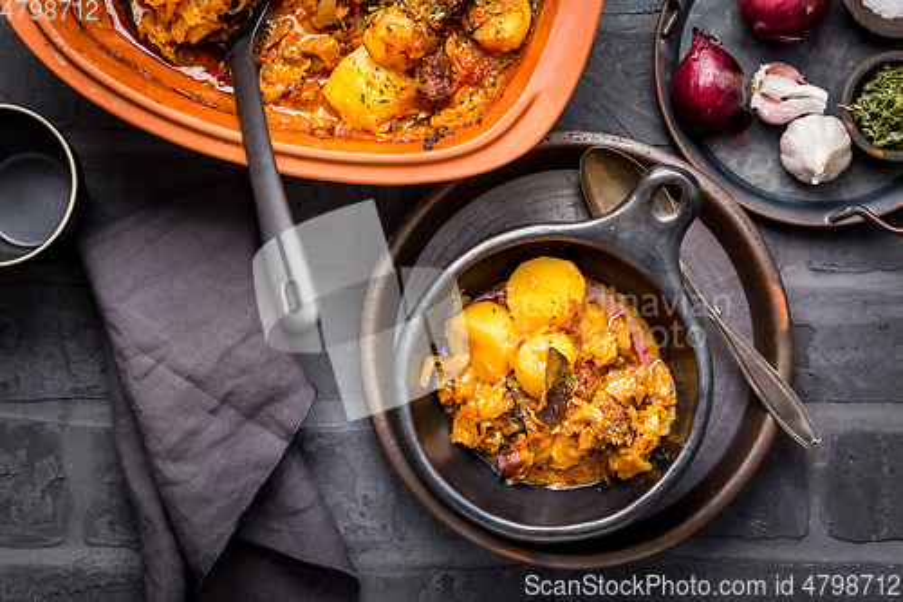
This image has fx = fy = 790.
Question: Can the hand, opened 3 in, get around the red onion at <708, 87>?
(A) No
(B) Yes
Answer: B

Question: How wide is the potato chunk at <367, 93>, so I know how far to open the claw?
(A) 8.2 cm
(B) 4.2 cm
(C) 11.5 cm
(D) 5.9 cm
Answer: B

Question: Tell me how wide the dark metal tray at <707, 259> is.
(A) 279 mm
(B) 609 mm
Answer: A

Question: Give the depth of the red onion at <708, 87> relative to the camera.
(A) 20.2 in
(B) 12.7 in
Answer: A

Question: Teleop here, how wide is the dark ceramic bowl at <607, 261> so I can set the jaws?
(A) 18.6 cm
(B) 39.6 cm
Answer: A

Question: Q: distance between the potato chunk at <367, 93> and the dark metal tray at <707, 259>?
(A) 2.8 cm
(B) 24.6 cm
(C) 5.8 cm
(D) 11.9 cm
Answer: B

